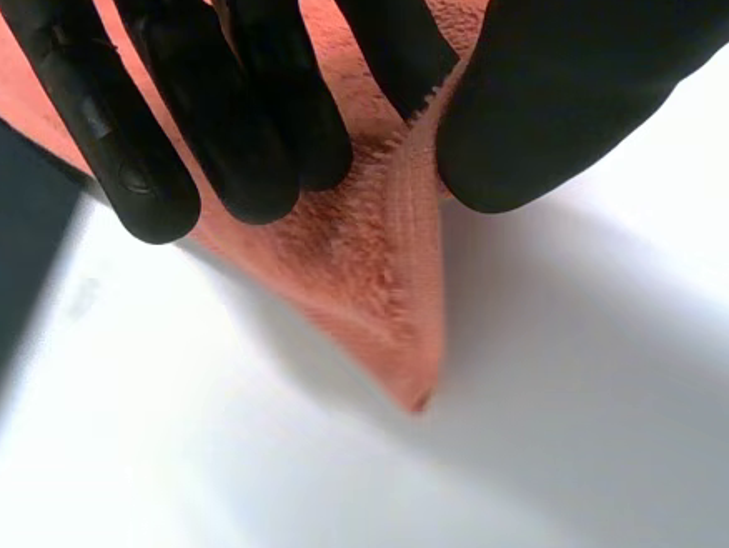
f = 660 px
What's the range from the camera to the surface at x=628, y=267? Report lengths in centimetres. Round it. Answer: Approximately 19 cm
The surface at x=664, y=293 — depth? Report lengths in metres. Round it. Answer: Approximately 0.19 m
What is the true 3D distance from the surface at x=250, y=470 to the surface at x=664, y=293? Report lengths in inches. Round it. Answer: Approximately 5 in
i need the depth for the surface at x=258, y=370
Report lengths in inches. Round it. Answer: Approximately 8 in
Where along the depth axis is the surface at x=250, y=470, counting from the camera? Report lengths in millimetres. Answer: Approximately 202 mm
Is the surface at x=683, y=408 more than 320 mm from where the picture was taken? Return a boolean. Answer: False
